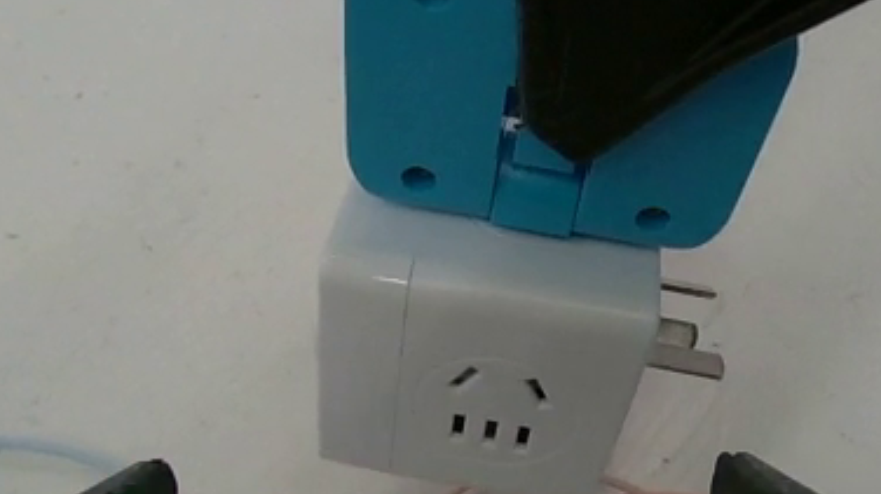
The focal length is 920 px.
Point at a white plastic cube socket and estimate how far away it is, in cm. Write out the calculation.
Pixel: (479, 347)
Opposite edges: (320, 319), (636, 384)
Apparent size = sqrt((636 - 320)^2 + (384 - 319)^2) = 323 px
True size: about 5.6 cm
Depth = focal length * true size / apparent size = 920 * 5.6 / 323 = 16.0 cm
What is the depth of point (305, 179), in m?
0.349
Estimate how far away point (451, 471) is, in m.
0.183
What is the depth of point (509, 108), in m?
0.139
